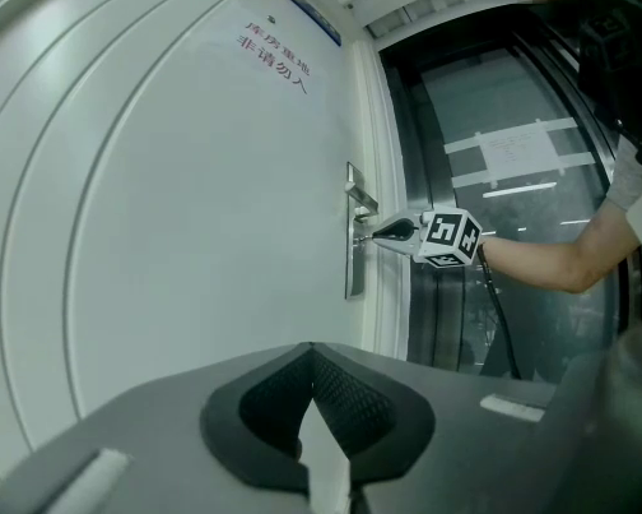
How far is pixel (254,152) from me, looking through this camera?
Roughly 25.7 cm

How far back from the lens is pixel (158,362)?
Roughly 15.5 cm

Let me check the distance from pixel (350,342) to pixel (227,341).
Roughly 28.7 cm

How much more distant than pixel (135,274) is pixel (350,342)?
Roughly 27.1 cm

